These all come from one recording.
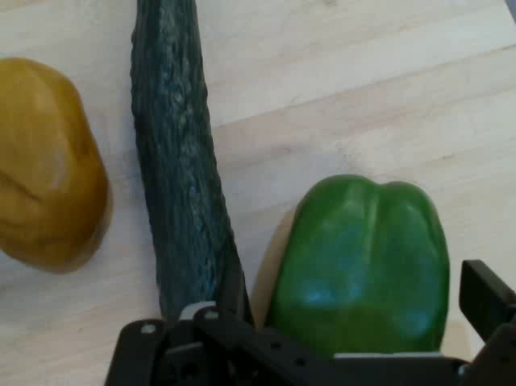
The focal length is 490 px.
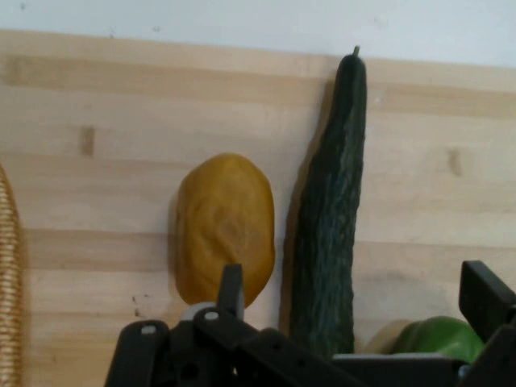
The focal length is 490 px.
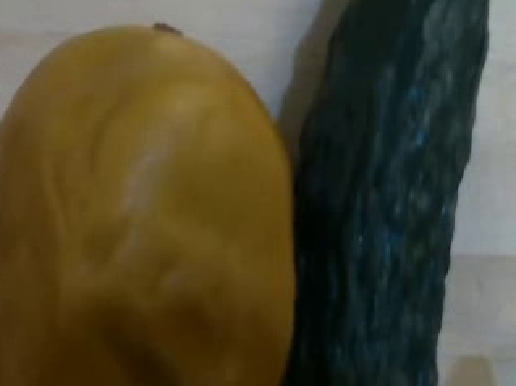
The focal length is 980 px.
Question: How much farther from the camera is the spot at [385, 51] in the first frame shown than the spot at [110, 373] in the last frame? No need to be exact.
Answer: 4 inches

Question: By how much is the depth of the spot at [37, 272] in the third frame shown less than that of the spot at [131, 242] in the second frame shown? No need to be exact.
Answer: 5 inches

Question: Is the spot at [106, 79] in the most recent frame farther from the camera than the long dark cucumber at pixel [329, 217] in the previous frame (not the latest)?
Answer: no

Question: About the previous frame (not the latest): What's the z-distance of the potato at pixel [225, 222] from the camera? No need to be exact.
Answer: 10 inches

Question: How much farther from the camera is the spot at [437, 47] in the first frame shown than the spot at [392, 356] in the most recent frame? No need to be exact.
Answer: 3 inches

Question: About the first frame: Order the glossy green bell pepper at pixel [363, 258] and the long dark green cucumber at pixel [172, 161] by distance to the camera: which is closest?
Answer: the glossy green bell pepper

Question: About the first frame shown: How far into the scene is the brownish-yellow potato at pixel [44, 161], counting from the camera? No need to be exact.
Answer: 8 inches

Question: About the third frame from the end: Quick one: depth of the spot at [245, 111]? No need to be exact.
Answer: 10 inches

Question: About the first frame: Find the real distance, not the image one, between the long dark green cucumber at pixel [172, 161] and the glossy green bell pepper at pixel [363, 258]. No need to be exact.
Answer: 4 inches

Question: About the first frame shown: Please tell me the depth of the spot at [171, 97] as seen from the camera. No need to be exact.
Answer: 9 inches

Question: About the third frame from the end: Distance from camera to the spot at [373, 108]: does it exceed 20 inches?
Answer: no

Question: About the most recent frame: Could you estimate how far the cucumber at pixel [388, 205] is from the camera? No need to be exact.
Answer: 8 inches

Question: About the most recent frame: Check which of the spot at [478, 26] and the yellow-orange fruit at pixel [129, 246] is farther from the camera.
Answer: the spot at [478, 26]

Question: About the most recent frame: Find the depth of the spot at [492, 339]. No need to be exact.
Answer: 9 inches

